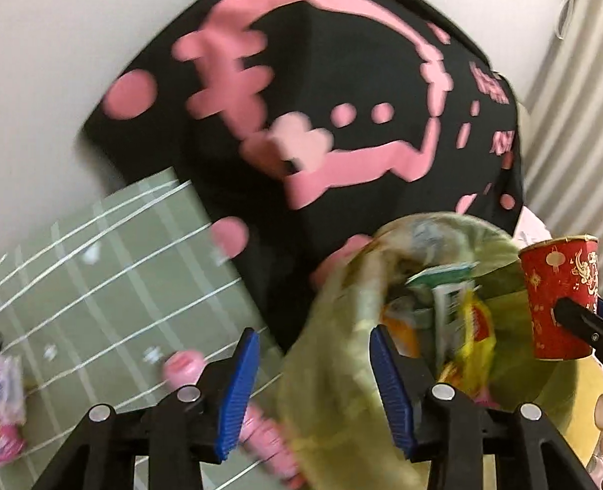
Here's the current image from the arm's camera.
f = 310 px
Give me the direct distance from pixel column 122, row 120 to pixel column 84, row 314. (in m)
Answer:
Roughly 0.165 m.
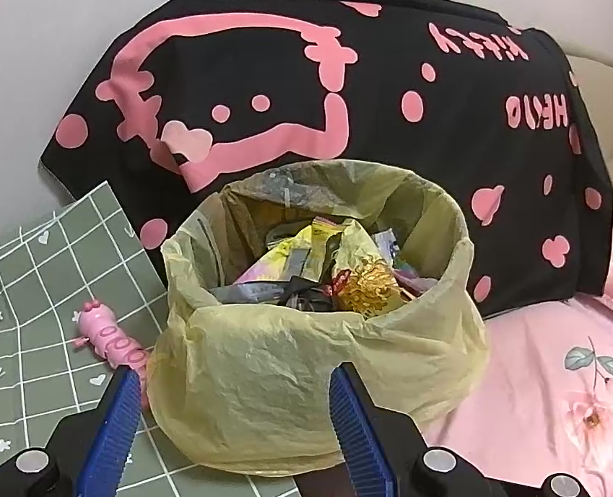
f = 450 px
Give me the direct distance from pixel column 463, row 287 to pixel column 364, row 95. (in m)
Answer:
Roughly 0.319 m.
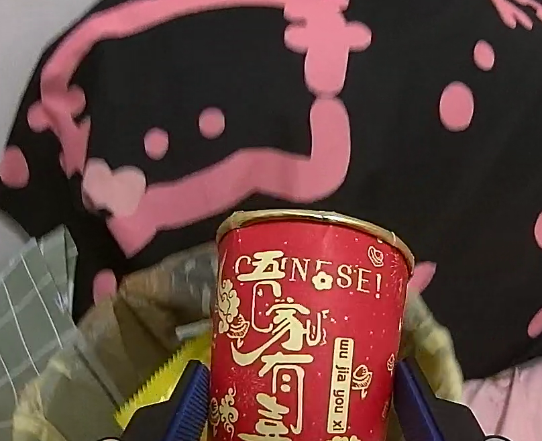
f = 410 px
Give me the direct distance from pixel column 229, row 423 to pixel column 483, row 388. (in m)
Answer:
Roughly 0.441 m.
